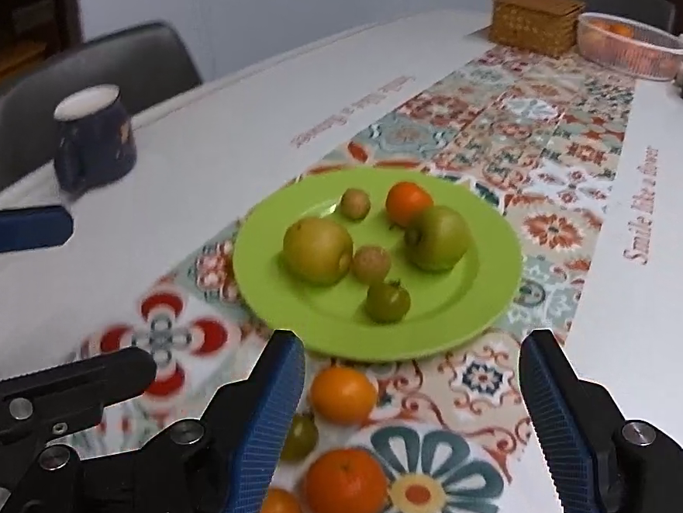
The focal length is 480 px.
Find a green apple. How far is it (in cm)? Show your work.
Location: (436, 235)
Opposite edges: (412, 263), (460, 215)
Size in pixels = √((460 − 412)² + (263 − 215)²) = 68 px
Actual size ≈ 4.9 cm
Depth = focal length × actual size ÷ size in pixels = 480 × 4.9 ÷ 68 = 34.6 cm
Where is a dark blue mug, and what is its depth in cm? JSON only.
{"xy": [96, 151], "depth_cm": 41.2}
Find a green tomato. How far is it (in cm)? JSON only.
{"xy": [303, 431], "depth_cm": 23.1}
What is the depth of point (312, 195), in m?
0.419
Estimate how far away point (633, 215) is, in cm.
46.2
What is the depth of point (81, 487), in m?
0.059
